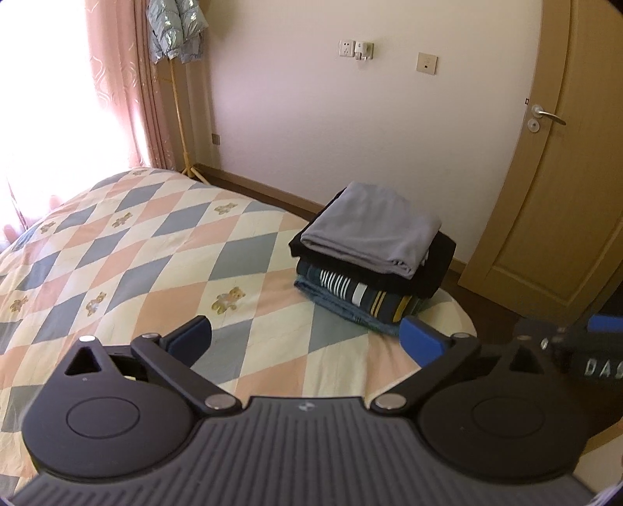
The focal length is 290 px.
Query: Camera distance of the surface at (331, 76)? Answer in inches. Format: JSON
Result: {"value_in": 51.3}
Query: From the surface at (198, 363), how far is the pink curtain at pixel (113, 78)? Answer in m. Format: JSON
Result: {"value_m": 1.740}
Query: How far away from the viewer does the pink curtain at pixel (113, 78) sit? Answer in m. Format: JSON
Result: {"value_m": 1.226}
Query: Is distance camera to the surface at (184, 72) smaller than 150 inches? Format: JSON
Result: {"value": true}
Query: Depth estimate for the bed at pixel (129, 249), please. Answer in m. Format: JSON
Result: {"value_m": 0.701}
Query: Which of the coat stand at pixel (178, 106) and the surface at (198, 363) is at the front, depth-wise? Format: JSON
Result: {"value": "surface at (198, 363)"}
